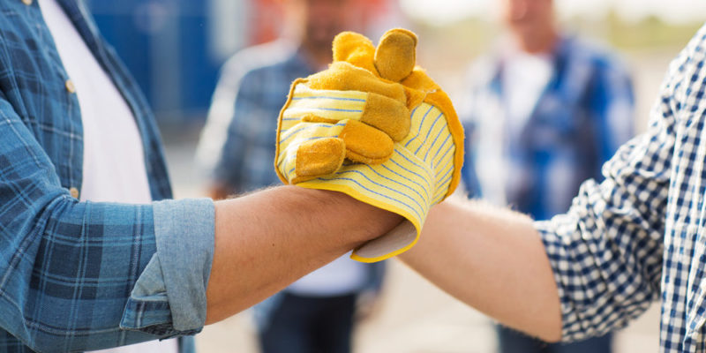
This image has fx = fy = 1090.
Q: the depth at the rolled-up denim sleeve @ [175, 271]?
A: About 43.3 inches.
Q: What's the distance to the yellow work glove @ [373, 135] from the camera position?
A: About 44.5 inches.
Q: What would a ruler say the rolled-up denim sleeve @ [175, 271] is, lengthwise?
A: About 5.5 inches.
